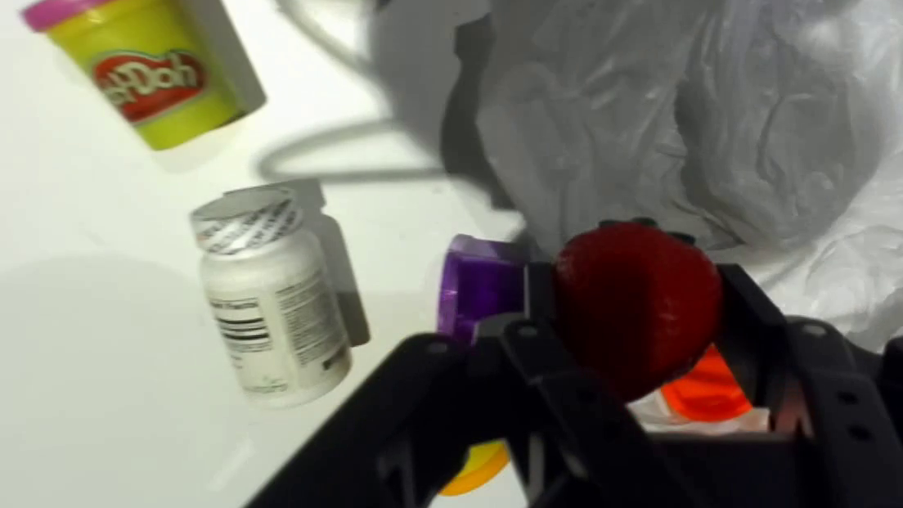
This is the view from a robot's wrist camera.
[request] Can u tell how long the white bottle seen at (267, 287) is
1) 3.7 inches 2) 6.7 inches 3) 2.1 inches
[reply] 1) 3.7 inches
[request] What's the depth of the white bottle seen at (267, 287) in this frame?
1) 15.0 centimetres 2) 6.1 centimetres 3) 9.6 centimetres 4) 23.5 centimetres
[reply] 4) 23.5 centimetres
